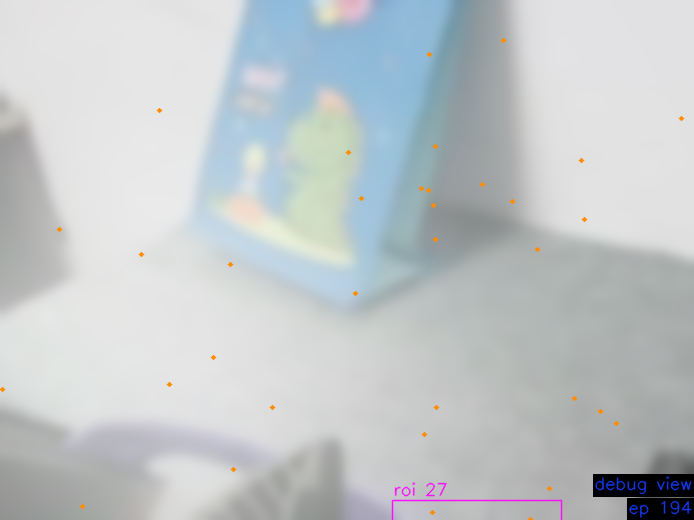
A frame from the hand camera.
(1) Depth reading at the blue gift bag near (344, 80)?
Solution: 21.8 in
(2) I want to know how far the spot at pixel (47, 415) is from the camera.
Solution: 19.7 in
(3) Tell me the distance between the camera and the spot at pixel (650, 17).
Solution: 17.9 in
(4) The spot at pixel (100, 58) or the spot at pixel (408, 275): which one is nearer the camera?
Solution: the spot at pixel (408, 275)
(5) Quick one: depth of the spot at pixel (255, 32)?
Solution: 24.6 in
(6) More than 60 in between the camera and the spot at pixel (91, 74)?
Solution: no
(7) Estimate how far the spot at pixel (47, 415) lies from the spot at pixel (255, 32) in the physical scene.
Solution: 12.0 in
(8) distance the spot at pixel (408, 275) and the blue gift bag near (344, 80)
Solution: 5.3 in
